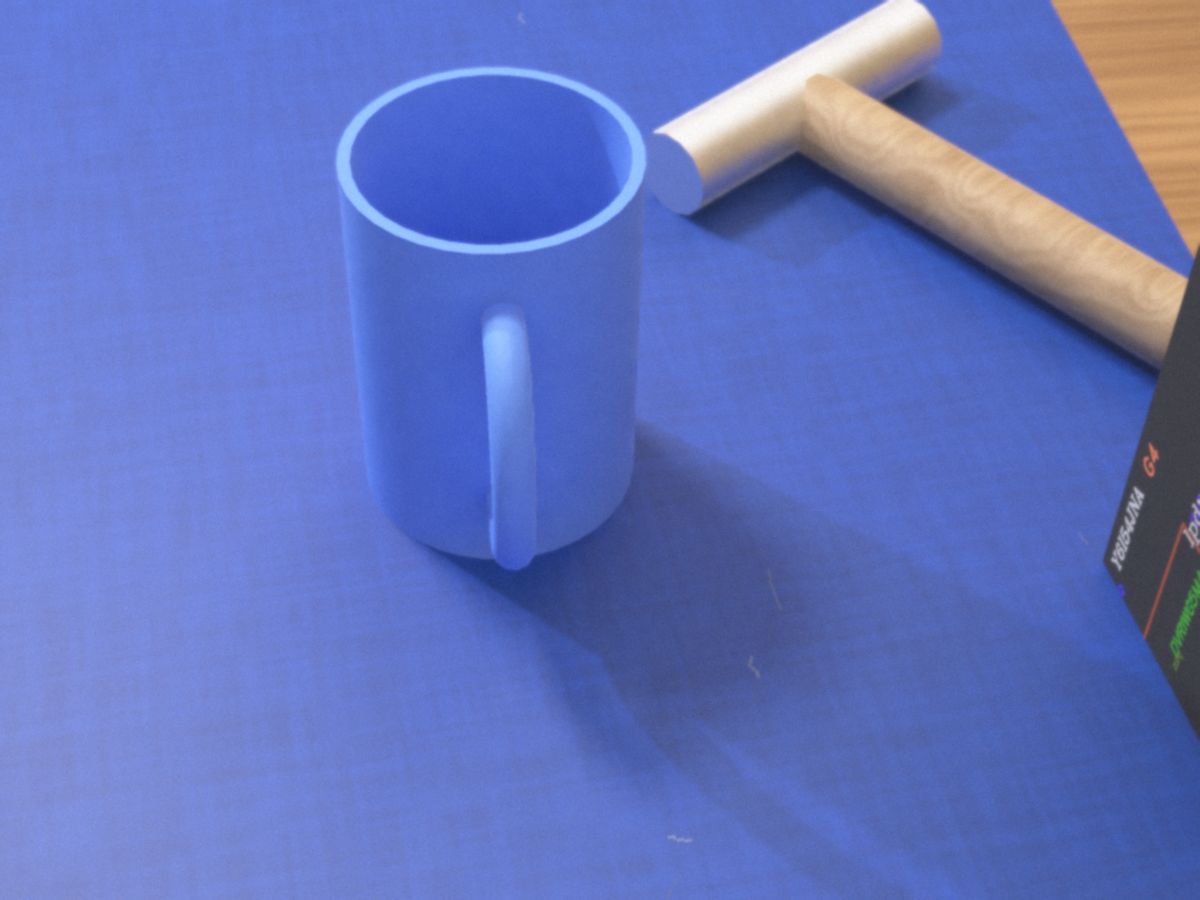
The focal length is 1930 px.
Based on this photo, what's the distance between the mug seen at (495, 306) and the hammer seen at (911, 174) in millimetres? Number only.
190
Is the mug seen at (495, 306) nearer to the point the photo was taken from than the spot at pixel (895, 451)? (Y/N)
Y
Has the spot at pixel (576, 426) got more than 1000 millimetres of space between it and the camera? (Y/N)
N
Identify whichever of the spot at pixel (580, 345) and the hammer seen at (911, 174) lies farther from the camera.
hammer seen at (911, 174)
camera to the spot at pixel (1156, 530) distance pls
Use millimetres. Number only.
454
